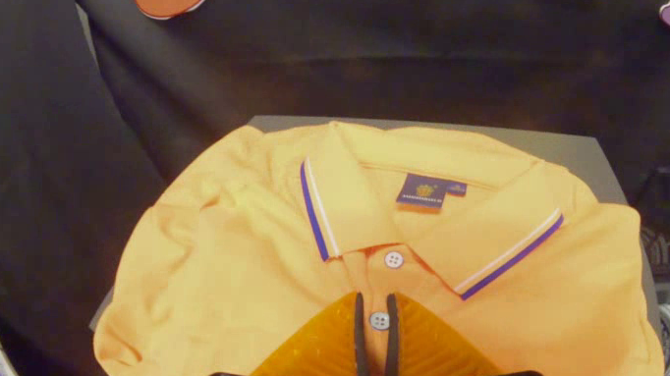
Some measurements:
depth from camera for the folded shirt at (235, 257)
Approximately 188 mm
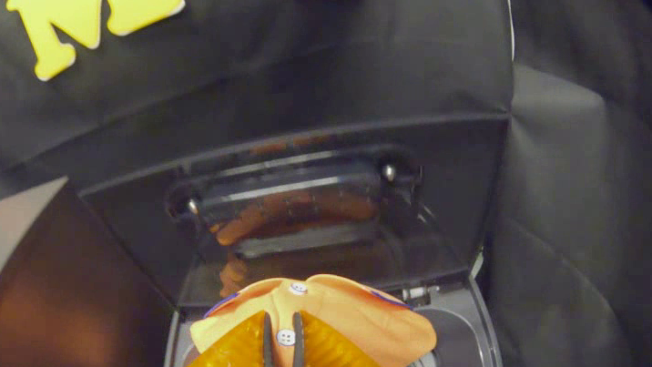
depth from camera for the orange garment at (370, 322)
Approximately 139 mm
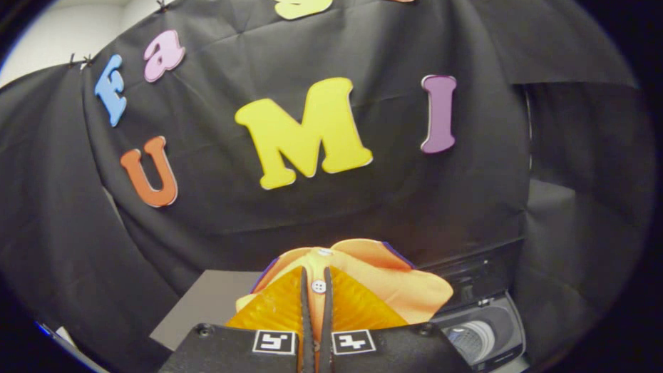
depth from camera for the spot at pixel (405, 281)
Approximately 140 mm
